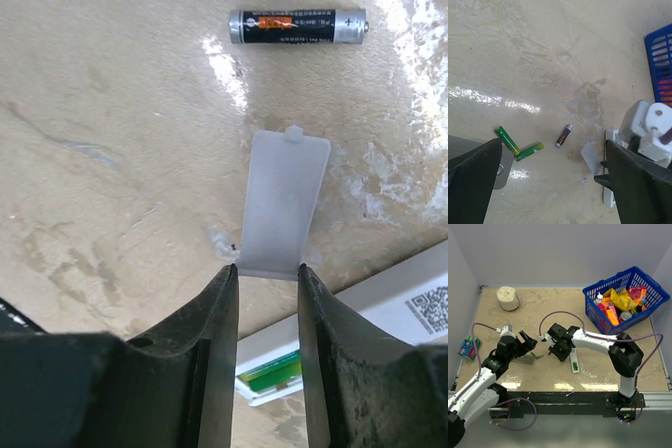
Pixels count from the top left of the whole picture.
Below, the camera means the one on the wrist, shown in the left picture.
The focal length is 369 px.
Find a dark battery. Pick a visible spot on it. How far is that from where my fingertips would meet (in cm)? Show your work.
Where the fingertips would meet: pixel (268, 273), depth ~ 14.9 cm
Dark battery: pixel (298, 25), depth ~ 11.2 cm
Ahead = object depth - fingertip depth = 11.2 - 14.9 = -3.7 cm
Right of the fingertips ~ 0.9 cm
Down from the fingertips ~ -8.0 cm
Straight-line distance = sqrt(ahead**2 + right**2 + down**2) = sqrt((-3.7)**2 + 0.9**2 + (-8.0)**2) = 8.9 cm
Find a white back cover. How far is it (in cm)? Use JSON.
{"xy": [282, 205], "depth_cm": 12.3}
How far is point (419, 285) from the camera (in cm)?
15.2
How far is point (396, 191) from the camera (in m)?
0.15
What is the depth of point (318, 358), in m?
0.08
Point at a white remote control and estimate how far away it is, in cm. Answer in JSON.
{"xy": [405, 299], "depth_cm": 15.6}
